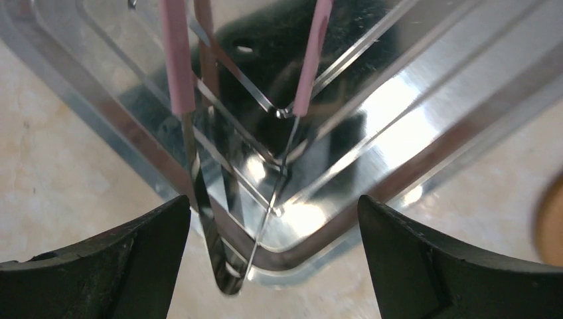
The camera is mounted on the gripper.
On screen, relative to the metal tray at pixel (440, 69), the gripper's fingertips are lower.
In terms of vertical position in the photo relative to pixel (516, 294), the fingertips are further up.
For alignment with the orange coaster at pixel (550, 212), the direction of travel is right.
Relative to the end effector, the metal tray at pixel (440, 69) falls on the right.
